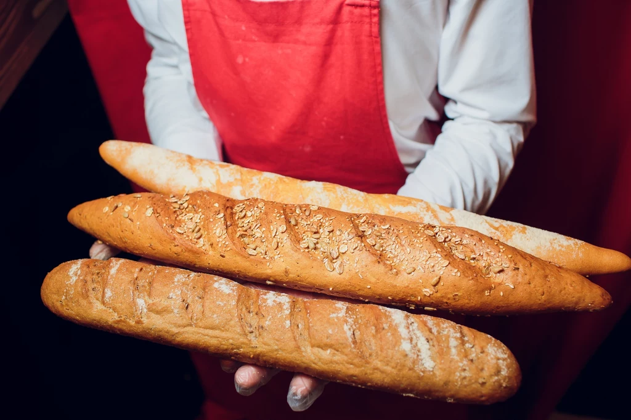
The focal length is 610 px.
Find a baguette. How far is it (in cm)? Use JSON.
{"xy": [337, 252], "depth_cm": 56.6}
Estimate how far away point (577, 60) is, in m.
0.737
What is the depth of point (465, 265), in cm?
55.6
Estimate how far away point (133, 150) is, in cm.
70.7
